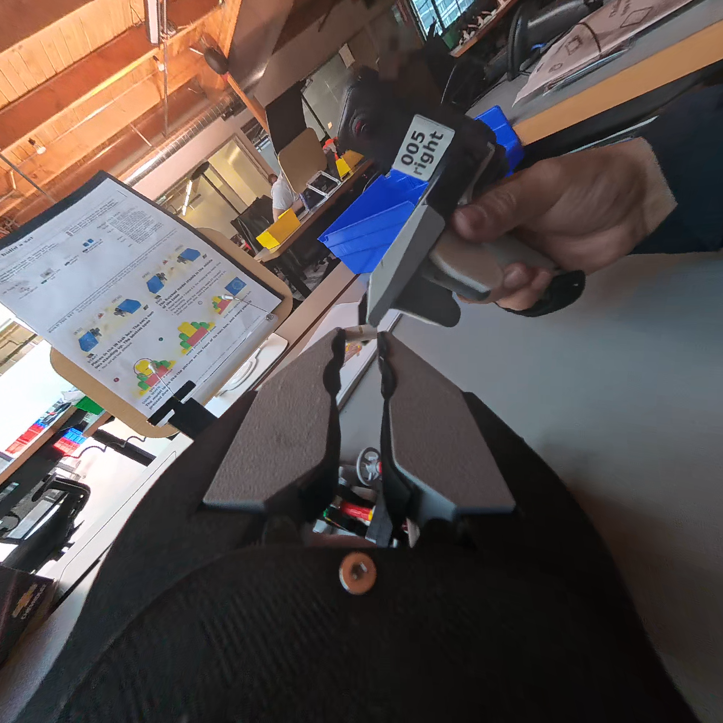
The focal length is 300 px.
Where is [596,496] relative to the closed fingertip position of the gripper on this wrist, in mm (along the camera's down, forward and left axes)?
(84, 4, -121)

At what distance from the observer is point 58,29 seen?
3.28m

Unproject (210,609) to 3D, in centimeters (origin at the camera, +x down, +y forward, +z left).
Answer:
(3.7, 4.6, 2.3)

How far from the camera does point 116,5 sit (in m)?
3.57

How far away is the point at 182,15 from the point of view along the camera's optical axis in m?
4.19

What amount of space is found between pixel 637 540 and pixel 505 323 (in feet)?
0.60

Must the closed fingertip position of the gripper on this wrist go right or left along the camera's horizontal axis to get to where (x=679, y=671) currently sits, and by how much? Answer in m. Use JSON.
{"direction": "right", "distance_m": 0.115}

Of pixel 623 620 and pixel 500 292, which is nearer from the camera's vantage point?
pixel 623 620

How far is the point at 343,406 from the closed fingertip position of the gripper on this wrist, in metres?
0.21

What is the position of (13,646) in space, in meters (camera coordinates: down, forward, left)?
(0.421, 0.449, 0.515)

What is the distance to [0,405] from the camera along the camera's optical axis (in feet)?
13.38

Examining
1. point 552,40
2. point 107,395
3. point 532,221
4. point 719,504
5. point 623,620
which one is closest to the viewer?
point 623,620

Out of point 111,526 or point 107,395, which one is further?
point 111,526

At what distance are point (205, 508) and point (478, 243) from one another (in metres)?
0.17

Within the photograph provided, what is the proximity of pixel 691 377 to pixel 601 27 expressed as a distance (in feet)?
1.63

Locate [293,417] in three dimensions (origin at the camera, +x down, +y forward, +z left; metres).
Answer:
(0.016, 0.085, 0.019)

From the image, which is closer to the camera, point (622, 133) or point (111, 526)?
point (622, 133)

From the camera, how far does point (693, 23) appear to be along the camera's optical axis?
11.39 inches

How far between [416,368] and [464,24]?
3.78 metres

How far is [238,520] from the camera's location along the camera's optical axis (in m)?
0.06

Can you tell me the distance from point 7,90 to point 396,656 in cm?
600.0

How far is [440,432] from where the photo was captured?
0.08m

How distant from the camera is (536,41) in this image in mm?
559

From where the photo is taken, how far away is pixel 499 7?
2.35 meters

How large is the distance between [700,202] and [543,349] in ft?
0.37

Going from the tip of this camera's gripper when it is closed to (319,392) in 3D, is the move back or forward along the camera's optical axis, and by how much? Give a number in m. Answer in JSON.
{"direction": "back", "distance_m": 0.058}

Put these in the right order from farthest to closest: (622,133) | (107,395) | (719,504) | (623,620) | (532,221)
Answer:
(107,395) > (622,133) > (532,221) > (719,504) > (623,620)
